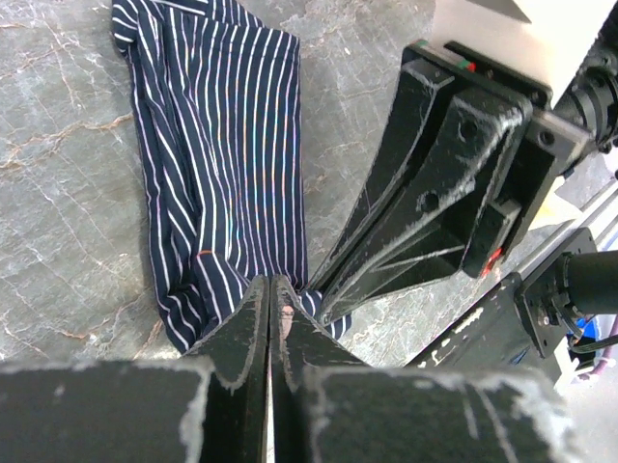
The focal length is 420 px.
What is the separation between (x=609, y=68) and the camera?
0.644ft

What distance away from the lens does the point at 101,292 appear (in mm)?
179

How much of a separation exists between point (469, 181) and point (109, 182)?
0.515ft

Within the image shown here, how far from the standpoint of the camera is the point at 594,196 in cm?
57.6

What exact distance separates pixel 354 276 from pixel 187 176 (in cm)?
9.7

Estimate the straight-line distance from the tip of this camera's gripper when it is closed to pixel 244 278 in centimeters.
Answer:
7.6

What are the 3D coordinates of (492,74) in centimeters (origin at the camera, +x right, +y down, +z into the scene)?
(7.0, -6.0, 16.4)

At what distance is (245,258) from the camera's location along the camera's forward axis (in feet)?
0.74

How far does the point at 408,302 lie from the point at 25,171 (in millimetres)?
250

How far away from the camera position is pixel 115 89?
198 millimetres

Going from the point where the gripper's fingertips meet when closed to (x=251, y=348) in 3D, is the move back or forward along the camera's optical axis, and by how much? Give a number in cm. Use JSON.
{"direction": "back", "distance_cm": 6.6}

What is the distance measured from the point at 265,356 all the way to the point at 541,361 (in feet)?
1.33

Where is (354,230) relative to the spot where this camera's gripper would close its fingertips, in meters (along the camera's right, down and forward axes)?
(0.035, -0.020, 0.047)

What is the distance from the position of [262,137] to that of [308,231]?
0.207 feet

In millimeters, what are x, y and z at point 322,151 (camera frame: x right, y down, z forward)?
(8, -53, 278)

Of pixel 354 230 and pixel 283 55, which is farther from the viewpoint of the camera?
pixel 283 55

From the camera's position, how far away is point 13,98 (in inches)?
6.64

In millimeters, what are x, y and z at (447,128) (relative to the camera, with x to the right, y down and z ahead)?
(52, -39, 161)

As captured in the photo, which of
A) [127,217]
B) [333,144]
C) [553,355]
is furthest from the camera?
[553,355]

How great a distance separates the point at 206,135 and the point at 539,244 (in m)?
0.38

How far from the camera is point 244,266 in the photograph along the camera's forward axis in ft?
0.73

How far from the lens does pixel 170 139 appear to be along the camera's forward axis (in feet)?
0.68

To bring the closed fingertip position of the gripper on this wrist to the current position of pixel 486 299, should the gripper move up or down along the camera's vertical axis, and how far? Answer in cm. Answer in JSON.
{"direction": "down", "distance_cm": 4.0}

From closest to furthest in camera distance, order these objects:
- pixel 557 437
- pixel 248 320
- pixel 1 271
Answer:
pixel 557 437 → pixel 248 320 → pixel 1 271

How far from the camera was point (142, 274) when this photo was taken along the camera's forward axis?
0.628ft

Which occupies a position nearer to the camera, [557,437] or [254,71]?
[557,437]

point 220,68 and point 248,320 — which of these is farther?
point 220,68
